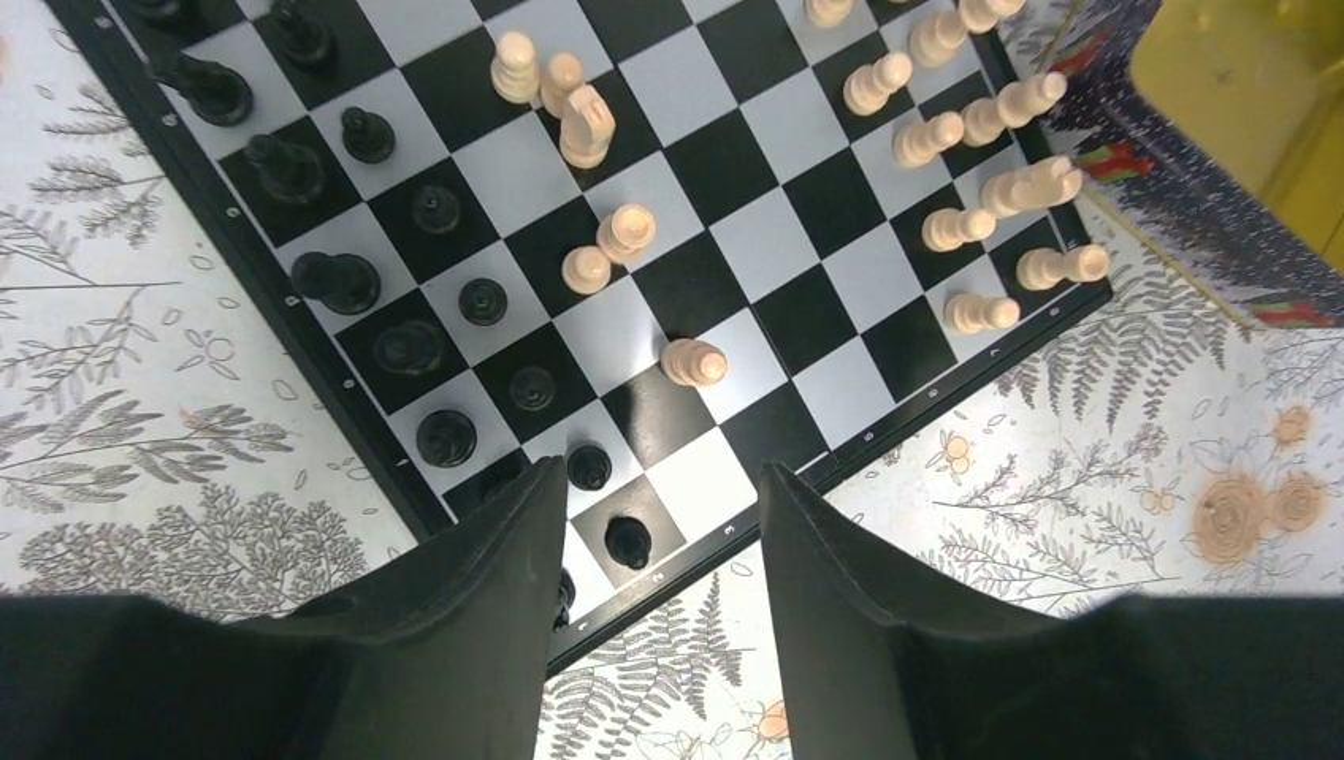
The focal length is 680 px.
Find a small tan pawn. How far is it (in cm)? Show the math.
Position in the image: (880, 78)
Edge pixels: (849, 108), (903, 54)
Size in pixels = sqrt((903 - 849)^2 + (108 - 54)^2) = 76 px
Actual size: about 2.6 cm
Depth = focal length * actual size / size in pixels = 680 * 2.6 / 76 = 23.3 cm
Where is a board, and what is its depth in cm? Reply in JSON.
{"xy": [786, 269], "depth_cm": 25.1}
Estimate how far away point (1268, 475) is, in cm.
32.6
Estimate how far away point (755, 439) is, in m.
0.253
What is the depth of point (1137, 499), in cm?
31.1
